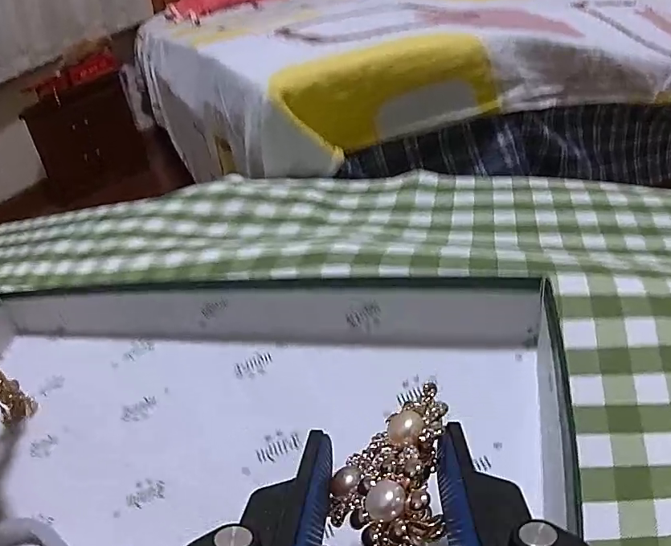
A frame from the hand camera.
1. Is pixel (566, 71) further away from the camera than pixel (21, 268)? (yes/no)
yes
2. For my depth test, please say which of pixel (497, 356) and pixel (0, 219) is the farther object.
pixel (0, 219)
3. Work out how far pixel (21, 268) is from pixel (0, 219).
approx. 220.3 centimetres
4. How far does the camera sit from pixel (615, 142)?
approx. 55.4 centimetres
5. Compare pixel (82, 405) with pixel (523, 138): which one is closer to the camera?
pixel (82, 405)
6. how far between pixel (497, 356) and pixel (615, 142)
approx. 50.9 centimetres
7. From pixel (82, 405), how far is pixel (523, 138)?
approx. 45.6 centimetres
